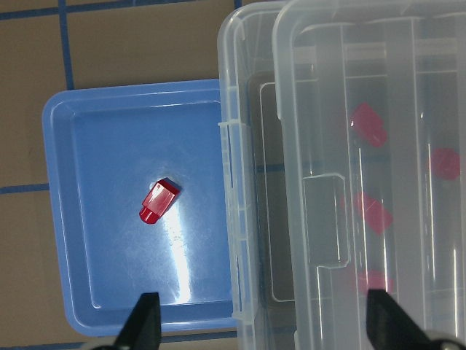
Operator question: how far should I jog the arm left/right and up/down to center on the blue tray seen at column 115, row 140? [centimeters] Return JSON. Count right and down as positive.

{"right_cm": -18.1, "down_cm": -7.2}

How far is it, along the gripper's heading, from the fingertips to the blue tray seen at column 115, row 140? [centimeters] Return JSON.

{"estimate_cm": 31.6}

